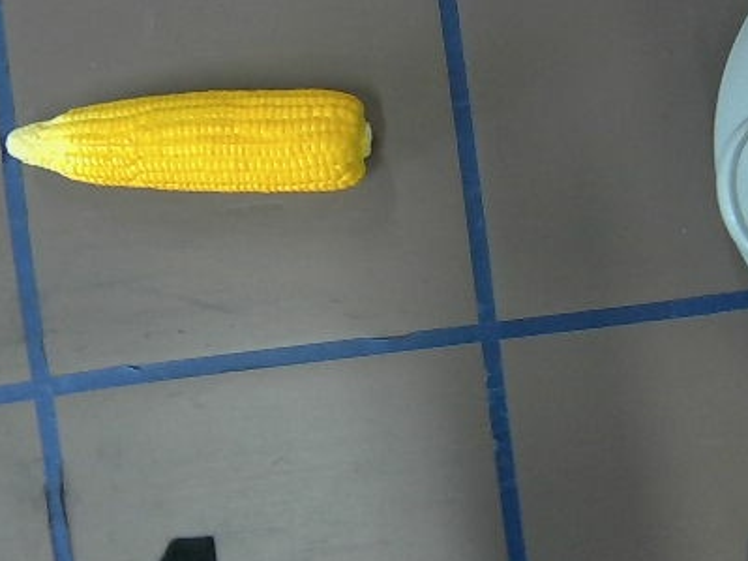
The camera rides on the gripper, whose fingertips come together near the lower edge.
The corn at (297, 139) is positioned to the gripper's left.
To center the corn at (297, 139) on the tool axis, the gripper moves 65 millimeters left and 79 millimeters up.
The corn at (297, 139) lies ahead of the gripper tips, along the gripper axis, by 260 millimeters.
